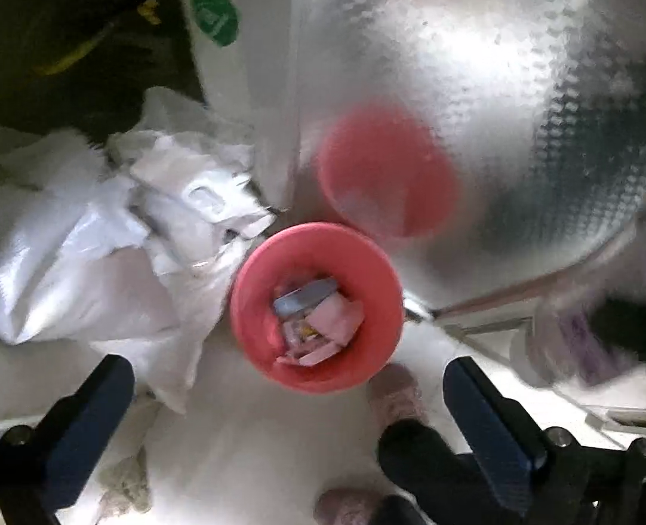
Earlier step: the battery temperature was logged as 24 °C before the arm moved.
1. Given 20 in, is point 490,291 nearer the camera than that? Yes or no?
Yes
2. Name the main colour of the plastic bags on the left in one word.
White
3. Tell me which of point 403,407 and point 300,128 sits nearer to the lens.
Point 300,128
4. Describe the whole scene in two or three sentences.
A round open bin with a few small items inside stands on a pale floor, next to a shiny metallic surface that reflects it. Crumpled white plastic bags lie to the left, and someone's feet and dark-clothed legs are visible below. Two dark gripper fingers reach in from the lower left and lower right.
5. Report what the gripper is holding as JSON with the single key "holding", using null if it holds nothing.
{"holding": null}
6. Distance of the red bin located at 316,306 relative to point 48,128? Use inches. Round it.
20 in
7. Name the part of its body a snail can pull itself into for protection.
Its shell
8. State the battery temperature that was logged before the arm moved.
24 °C
9. Tell me the distance between the camera and the red bin located at 316,306. Use inches. Round it.
25 in
